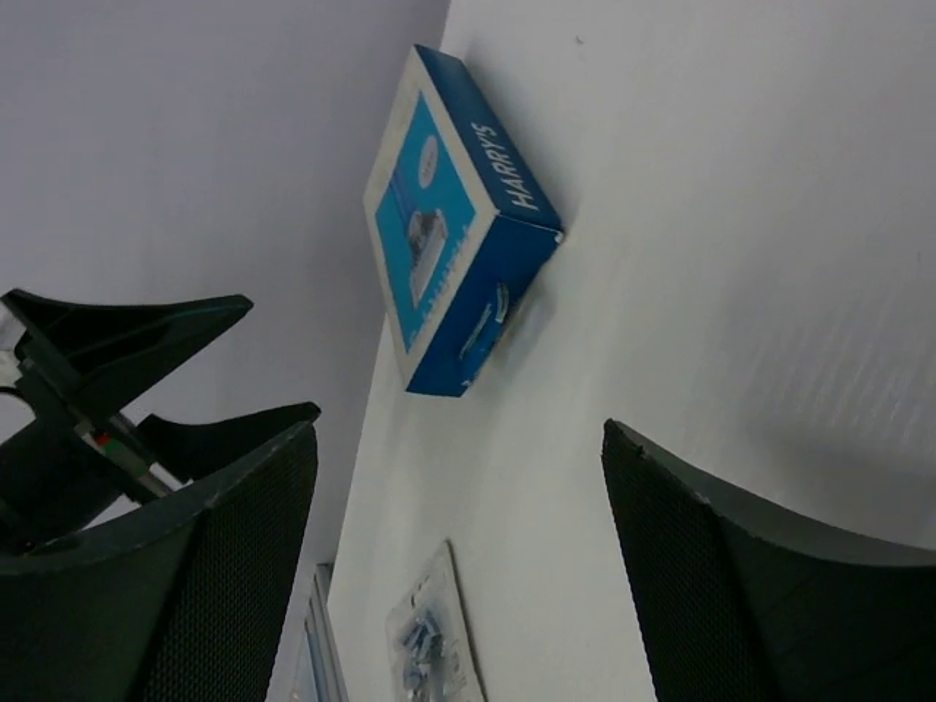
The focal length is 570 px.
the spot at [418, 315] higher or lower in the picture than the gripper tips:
Higher.
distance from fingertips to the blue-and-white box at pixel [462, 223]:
0.13 m.
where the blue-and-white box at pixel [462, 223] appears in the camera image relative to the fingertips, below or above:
Above.
